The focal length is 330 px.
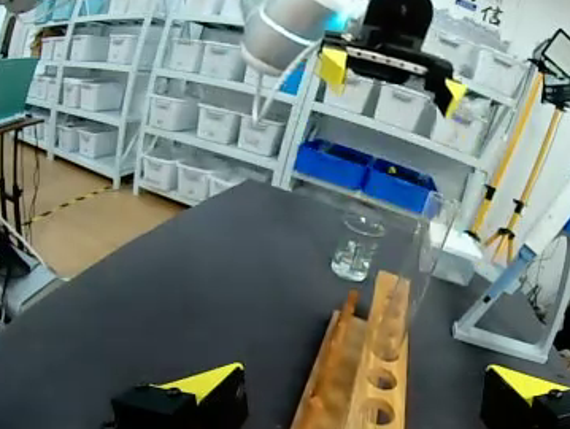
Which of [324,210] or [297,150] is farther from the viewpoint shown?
[297,150]

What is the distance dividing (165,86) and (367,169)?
6.308ft

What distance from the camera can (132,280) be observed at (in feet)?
1.24

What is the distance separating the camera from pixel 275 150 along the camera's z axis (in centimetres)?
214.0

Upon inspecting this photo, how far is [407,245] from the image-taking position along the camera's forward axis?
0.68 meters

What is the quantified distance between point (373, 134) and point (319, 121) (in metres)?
0.40

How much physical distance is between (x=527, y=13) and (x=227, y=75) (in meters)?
2.18

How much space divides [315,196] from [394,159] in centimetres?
63.5

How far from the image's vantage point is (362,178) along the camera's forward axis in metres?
1.86

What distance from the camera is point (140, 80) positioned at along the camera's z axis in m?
2.40

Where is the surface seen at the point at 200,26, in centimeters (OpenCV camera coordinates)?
(-78.0, -154.5, 241.7)

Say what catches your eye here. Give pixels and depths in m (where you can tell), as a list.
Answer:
- rack (361, 407): 0.171 m
- beaker (358, 247)

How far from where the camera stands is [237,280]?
1.419 feet

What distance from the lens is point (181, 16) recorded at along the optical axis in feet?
6.58

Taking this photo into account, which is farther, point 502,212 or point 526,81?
point 502,212

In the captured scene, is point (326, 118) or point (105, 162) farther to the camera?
point (105, 162)

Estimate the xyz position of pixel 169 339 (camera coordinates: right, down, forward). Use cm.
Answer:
(-12.2, 11.8, 30.7)

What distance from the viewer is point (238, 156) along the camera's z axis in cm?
213.1
